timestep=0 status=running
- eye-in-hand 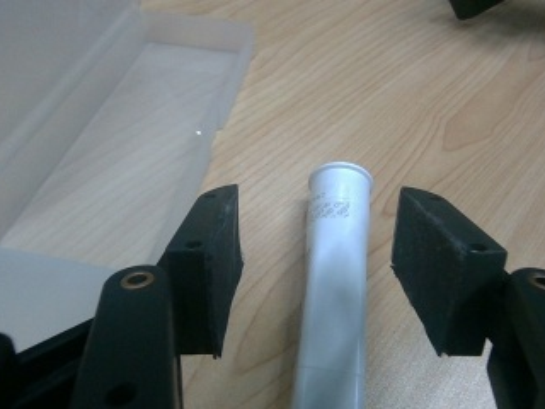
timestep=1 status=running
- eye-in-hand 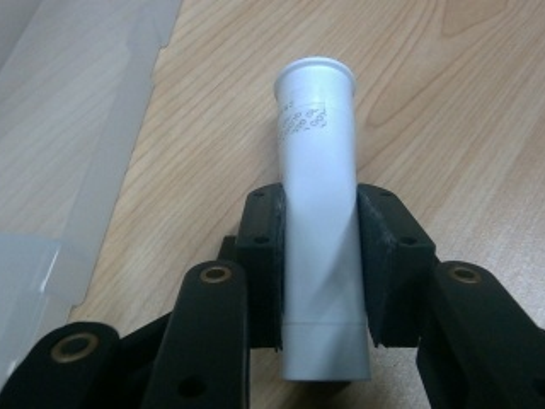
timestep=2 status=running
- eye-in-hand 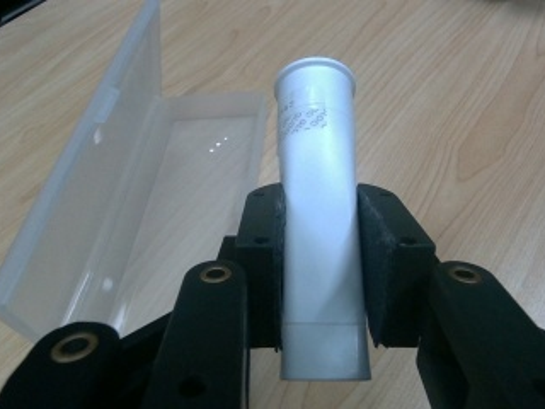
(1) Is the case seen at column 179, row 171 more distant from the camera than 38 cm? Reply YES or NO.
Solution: NO
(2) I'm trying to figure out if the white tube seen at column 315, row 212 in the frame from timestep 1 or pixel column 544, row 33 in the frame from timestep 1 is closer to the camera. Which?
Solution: The white tube seen at column 315, row 212 in the frame from timestep 1
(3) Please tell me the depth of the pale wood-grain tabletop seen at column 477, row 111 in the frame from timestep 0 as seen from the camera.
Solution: 21.0 cm
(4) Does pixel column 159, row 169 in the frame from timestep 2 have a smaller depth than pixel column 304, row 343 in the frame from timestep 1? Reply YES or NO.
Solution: NO
